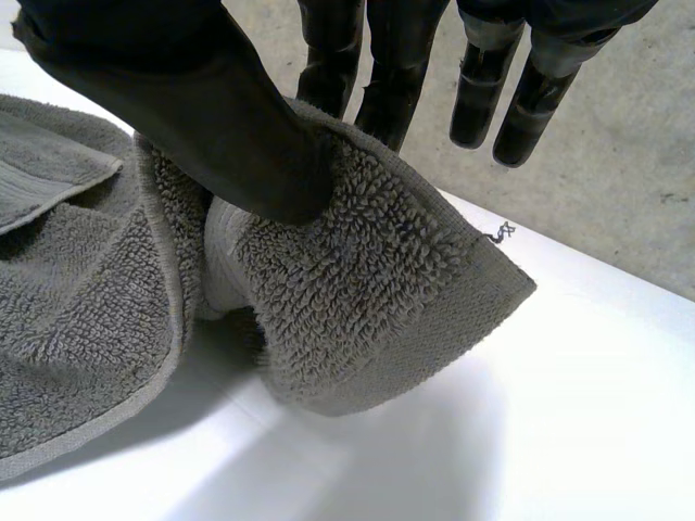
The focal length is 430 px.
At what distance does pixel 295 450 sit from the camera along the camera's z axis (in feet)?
0.79

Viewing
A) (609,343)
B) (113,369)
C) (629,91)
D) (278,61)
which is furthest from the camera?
(278,61)

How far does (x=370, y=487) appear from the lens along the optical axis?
0.780ft

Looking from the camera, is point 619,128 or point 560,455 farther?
point 619,128

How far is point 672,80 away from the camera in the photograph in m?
0.50

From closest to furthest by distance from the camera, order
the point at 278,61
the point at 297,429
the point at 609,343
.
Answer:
the point at 297,429 < the point at 609,343 < the point at 278,61

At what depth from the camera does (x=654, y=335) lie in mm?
438

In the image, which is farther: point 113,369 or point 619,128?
point 619,128

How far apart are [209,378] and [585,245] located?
1.771 ft

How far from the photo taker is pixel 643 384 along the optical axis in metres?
0.36

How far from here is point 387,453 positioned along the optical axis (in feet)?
0.84

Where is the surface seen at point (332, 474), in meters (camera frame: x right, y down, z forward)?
(-0.006, 0.122, 0.237)

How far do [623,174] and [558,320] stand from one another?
26.0 cm

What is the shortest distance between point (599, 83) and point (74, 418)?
63.6cm

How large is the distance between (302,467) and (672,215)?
0.55 metres

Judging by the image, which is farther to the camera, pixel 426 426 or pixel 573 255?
pixel 573 255

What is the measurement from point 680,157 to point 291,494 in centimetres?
57.8

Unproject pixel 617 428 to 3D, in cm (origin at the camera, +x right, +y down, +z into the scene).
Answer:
(20.6, 12.9, 31.8)

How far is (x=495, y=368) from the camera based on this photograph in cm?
34.1

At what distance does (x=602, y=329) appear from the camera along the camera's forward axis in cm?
42.6

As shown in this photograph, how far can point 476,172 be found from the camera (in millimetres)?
646

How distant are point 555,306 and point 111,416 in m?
0.41

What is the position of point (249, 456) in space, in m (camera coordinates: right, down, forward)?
(-0.051, 0.108, 0.231)
